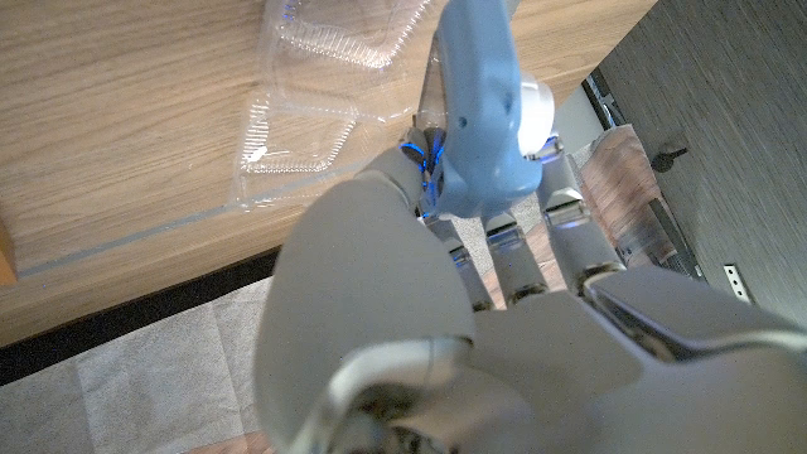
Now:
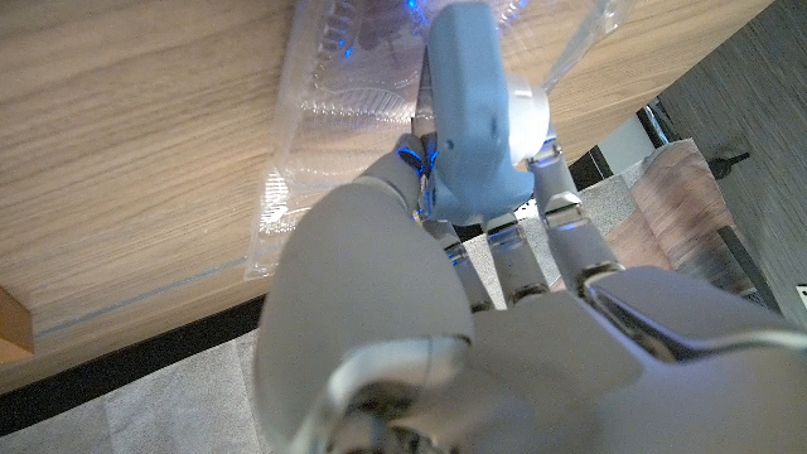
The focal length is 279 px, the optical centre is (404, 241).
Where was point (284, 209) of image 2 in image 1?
[263, 150]
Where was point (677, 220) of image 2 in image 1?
[618, 195]
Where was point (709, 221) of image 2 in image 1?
[642, 195]
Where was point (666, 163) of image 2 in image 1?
[609, 145]
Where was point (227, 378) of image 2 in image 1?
[204, 338]
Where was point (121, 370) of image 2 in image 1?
[92, 333]
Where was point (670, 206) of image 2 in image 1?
[612, 184]
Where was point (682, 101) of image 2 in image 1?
[633, 101]
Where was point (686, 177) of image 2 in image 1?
[625, 157]
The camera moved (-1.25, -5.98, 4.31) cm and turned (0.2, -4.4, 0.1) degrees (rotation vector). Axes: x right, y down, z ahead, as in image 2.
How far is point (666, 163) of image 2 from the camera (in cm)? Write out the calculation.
Same point in image 1: (609, 145)
Lens distortion: small, but non-square pixels can throw off triangulation
Depth by eye ≈ 61.1 cm
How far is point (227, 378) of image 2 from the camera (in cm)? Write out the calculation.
Same point in image 1: (204, 338)
Lens distortion: small, but non-square pixels can throw off triangulation
Depth by eye ≈ 51.2 cm
